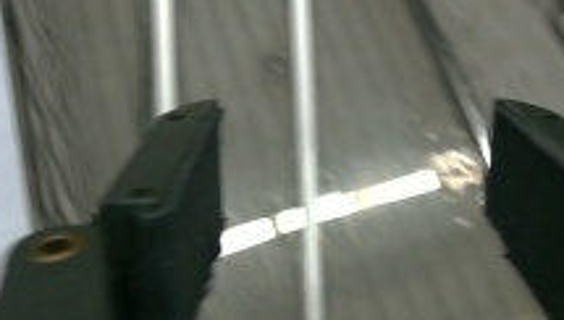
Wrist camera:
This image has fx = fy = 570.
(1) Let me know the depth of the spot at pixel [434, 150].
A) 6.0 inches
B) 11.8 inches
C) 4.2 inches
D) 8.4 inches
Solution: D
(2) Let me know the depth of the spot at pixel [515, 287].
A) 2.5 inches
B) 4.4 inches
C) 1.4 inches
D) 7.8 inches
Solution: D
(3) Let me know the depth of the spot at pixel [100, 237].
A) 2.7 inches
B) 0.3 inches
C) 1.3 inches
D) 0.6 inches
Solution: A
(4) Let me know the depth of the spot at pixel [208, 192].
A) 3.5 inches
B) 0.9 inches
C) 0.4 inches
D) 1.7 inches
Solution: A
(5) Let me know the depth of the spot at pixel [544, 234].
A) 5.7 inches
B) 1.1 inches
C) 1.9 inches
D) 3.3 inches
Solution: D
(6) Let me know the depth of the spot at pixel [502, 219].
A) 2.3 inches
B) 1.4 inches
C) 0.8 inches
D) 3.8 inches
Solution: D
